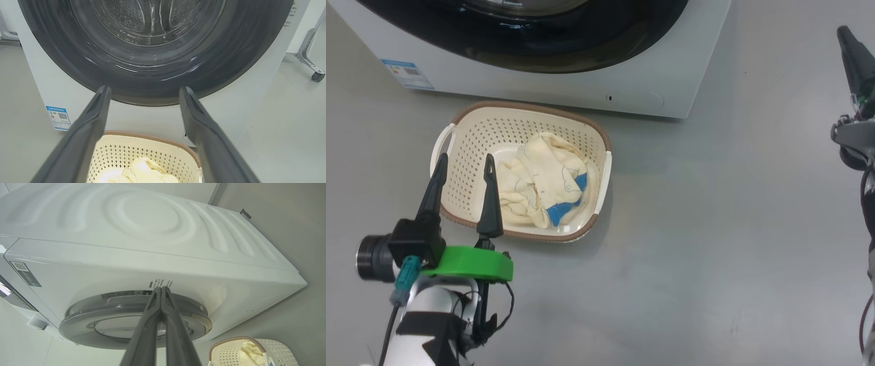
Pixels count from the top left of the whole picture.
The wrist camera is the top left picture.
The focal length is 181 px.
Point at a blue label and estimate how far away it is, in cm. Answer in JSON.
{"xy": [58, 116], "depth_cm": 54.7}
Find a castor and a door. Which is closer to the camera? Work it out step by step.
Castor: pixel (319, 77), depth ≈ 90.0 cm
Door: pixel (258, 11), depth ≈ 28.8 cm
Compare the depths: 28.8 < 90.0
Answer: door
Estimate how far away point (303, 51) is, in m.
1.009
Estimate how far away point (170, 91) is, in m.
0.391
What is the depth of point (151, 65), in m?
0.411
